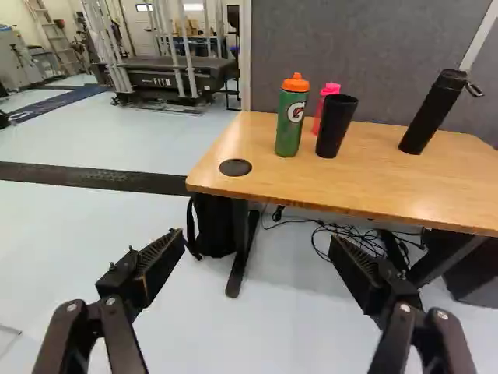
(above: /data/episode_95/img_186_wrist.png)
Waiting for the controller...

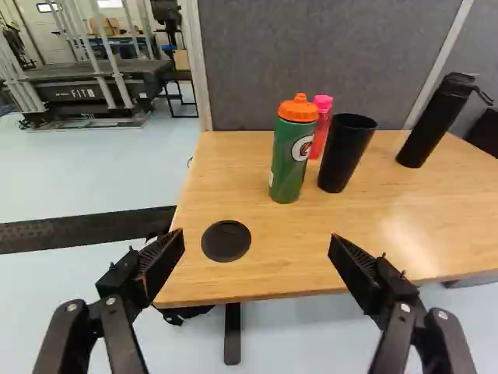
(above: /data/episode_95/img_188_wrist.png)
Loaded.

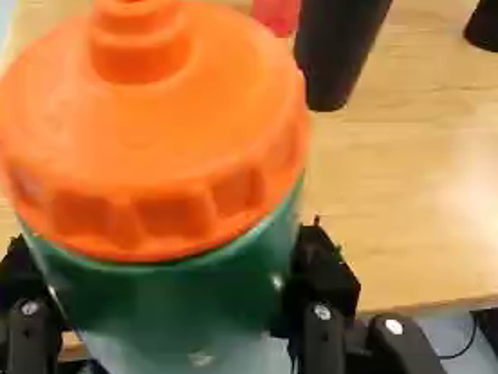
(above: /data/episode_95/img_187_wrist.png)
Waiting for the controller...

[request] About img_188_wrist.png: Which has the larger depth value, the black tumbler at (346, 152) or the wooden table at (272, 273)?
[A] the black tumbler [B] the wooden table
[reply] A
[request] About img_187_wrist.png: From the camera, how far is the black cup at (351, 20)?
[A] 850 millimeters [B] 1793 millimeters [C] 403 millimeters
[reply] C
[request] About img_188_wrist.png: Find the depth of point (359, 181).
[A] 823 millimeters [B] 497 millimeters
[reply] B
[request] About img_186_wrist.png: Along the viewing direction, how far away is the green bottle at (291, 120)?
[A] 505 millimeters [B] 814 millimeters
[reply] A
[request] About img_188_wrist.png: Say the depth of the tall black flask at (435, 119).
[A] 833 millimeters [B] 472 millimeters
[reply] B
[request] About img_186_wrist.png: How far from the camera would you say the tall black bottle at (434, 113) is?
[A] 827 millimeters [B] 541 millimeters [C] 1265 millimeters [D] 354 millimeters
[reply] B
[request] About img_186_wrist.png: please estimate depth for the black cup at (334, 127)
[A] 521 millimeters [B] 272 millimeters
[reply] A
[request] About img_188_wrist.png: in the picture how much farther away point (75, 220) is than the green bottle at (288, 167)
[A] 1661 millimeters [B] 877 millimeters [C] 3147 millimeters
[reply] B
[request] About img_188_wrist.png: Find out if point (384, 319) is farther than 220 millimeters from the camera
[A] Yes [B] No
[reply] B
